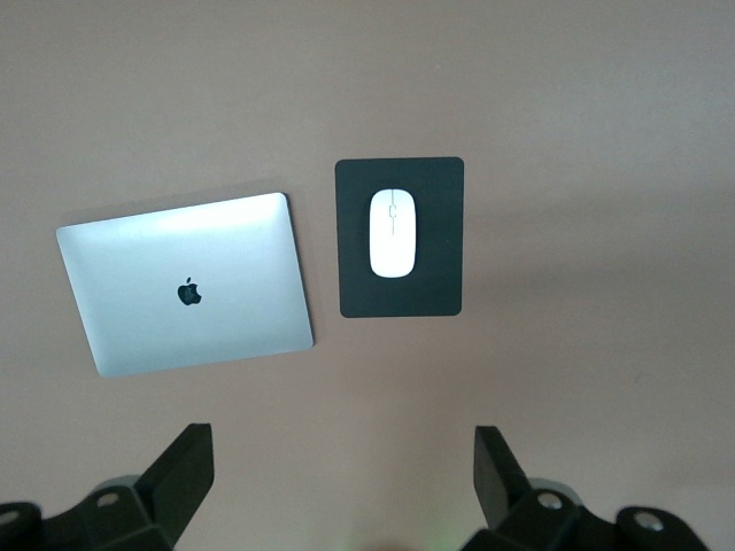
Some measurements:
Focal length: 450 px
[request] For someone standing opposite the camera and facing it, is the silver laptop at (192, 286) to their right or left of the smooth white mouse at (392, 206)?
[reply] right
[request] Shooting from very close at one fixed distance, which of the silver laptop at (192, 286) or the smooth white mouse at (392, 206) would need more photos stitched together to cover all of it?
[reply] the silver laptop
[request] Which one could be packed into the other's tight-fitting case, the smooth white mouse at (392, 206) or the silver laptop at (192, 286)?
[reply] the smooth white mouse
[request] Which way, right or left in the image, would the smooth white mouse at (392, 206) be shoved if the silver laptop at (192, 286) were pushed straight into it?
[reply] right
